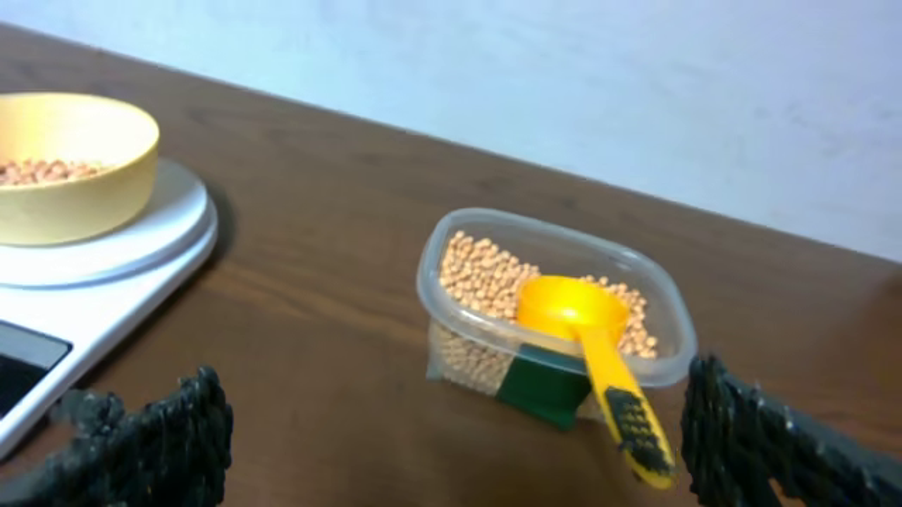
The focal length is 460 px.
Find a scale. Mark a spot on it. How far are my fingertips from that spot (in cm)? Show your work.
Where the fingertips would meet: pixel (445, 418), depth ~ 9.5 cm
Scale: pixel (82, 288), depth ~ 25.7 cm
Forward = object depth - fingertip depth = 25.7 - 9.5 = 16.2 cm
Right of the fingertips ~ -20.6 cm
Down from the fingertips ~ -1.4 cm
Straight-line distance = sqrt(forward**2 + right**2 + down**2) = sqrt(16.2**2 + (-20.6)**2 + (-1.4)**2) = 26.2 cm
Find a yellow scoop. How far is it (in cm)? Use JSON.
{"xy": [587, 304], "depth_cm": 27.8}
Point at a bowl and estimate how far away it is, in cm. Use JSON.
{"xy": [71, 127], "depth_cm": 30.3}
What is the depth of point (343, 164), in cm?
48.4
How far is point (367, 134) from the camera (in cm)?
55.5
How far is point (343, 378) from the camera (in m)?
0.273
